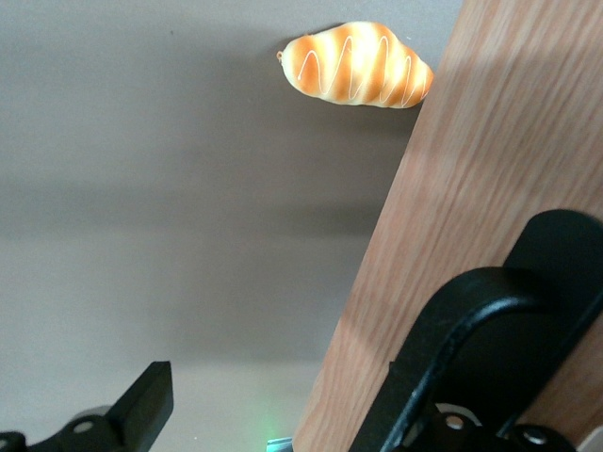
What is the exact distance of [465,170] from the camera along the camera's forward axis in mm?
134

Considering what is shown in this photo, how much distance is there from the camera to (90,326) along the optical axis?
373 millimetres

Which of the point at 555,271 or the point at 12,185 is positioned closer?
the point at 555,271

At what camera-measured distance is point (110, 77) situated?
27.2 centimetres

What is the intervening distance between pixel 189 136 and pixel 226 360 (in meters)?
0.27

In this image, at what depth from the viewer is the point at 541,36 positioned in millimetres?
110

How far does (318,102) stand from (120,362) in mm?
349

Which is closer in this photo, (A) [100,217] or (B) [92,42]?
(B) [92,42]

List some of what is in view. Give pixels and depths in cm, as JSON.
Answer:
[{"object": "roll", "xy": [359, 65], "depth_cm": 27.6}, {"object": "handle", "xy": [490, 312], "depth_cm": 9.6}]

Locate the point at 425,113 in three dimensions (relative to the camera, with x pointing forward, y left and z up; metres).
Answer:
(0.157, -0.052, 0.051)

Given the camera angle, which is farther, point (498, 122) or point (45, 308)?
point (45, 308)

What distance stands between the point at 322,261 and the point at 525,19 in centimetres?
31.2

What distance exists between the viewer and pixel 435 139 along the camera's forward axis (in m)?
0.15

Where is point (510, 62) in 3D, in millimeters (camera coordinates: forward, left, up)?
(120, -68, 56)

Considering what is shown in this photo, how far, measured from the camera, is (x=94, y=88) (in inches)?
10.75

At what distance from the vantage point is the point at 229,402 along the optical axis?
483mm

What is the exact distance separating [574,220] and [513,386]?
51 mm

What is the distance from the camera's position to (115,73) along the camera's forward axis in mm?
272
